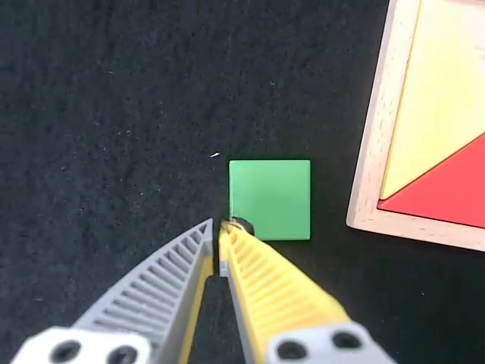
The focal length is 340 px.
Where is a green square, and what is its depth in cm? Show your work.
Pixel: (268, 189)
Opposite edges: (229, 200), (310, 200)
Size in the image = 310 − 229 = 81 px
Real size ≈ 3.5 cm
Depth = focal length × real size ÷ size in the image = 340 × 3.5 ÷ 81 = 14.7 cm
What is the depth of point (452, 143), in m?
0.154
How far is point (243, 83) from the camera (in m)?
0.158
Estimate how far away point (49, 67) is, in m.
0.158
